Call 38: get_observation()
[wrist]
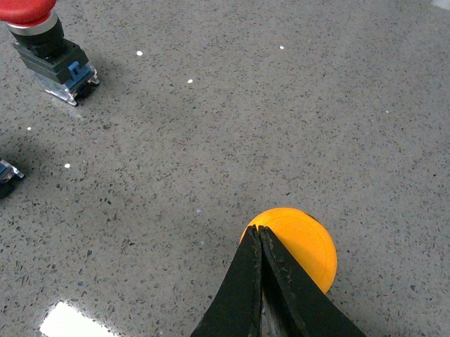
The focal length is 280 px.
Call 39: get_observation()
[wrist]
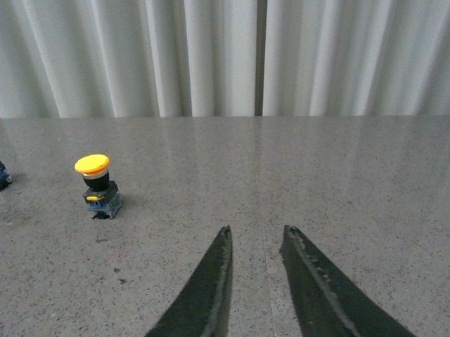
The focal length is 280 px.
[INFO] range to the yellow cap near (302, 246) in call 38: 10.6 cm
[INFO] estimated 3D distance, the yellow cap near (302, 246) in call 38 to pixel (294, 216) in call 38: 1.2 cm
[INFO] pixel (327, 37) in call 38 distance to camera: 28.5 cm
